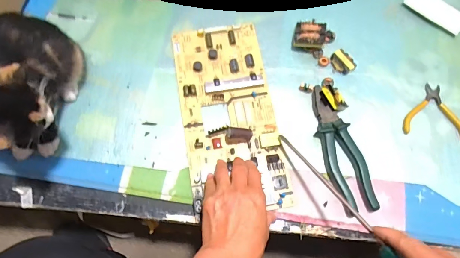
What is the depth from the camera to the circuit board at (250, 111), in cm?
48.5
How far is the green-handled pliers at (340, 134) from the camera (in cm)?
46.7
